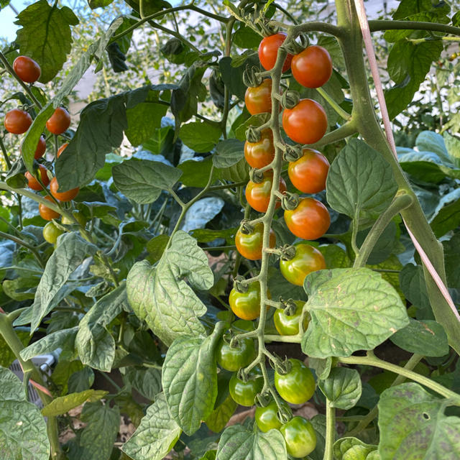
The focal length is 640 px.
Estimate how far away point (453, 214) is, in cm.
62.9
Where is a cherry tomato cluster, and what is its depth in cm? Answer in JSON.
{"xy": [55, 128], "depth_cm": 56.5}
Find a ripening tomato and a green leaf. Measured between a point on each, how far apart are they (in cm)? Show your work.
Ripening tomato: pixel (305, 121), depth ≈ 39.8 cm
Green leaf: pixel (171, 290), depth ≈ 45.0 cm
Difference in the image plane ≈ 14.1 cm
Depth difference = 45.0 - 39.8 = 5.2 cm
Distance = √(difference in the image plane² + depth difference²) = √(14.1² + 5.2²) = 15.0 cm
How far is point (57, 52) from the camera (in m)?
0.647
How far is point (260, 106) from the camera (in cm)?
43.6
